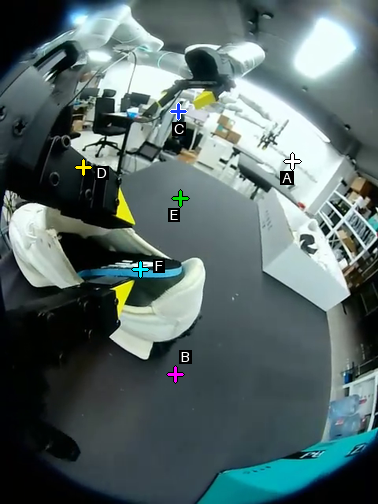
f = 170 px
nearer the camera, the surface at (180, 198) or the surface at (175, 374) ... surface at (175, 374)
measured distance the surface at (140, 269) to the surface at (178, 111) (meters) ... 2.087
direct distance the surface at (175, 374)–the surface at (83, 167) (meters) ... 0.209
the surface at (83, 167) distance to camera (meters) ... 0.060
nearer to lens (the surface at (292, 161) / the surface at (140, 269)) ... surface at (140, 269)
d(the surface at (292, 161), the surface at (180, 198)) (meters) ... 3.838
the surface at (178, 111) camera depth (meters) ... 1.402
